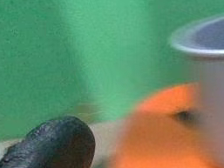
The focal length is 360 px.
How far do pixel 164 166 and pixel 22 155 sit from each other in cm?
14.6

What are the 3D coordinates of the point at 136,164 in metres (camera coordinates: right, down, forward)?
(0.015, 0.048, 0.211)

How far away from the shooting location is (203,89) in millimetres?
189

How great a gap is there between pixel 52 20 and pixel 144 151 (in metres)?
0.19

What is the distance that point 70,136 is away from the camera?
0.285 feet

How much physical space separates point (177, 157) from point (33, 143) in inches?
5.94

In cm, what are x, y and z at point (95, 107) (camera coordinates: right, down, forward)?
(-1.7, 2.6, 38.9)

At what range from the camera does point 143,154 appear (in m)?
0.22

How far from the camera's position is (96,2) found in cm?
34.8

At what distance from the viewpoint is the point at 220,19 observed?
22.3 cm

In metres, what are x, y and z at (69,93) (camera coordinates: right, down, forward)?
(-0.043, 0.011, 0.386)

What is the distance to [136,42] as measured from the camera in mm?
358

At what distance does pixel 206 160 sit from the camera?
0.681ft

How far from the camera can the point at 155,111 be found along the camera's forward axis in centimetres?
26.2

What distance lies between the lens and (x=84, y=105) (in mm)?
389
